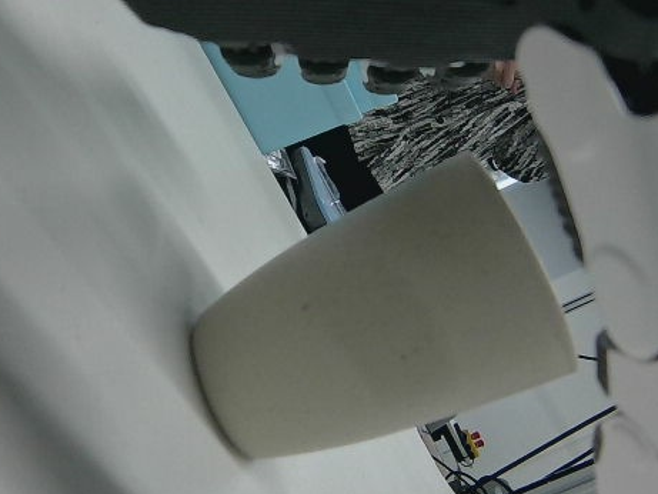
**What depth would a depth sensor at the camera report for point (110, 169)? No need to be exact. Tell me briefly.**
214 mm.

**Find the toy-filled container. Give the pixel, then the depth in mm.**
I can't spot any toy-filled container.

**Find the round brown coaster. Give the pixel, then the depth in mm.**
No round brown coaster in view, so I can't say.

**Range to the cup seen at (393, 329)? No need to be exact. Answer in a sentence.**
That's 183 mm.

